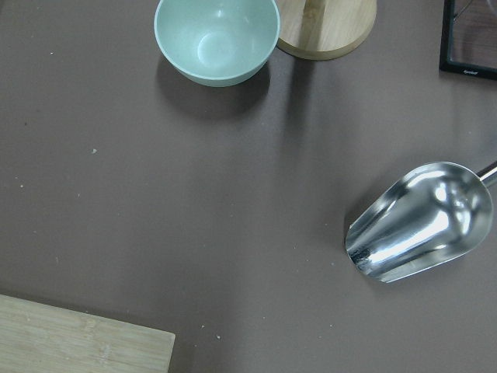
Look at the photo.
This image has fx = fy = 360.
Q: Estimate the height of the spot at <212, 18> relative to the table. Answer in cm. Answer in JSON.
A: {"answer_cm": 1.7}
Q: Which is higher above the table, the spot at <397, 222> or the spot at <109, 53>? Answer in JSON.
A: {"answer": "spot at <397, 222>"}
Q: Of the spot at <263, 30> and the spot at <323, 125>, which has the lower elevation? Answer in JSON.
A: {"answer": "spot at <323, 125>"}
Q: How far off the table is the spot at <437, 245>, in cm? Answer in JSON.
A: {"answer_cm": 2.2}
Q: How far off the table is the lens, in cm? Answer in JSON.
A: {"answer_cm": 39.4}
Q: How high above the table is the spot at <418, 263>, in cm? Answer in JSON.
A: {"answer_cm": 2.1}
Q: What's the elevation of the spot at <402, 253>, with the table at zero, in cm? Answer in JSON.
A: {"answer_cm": 1.8}
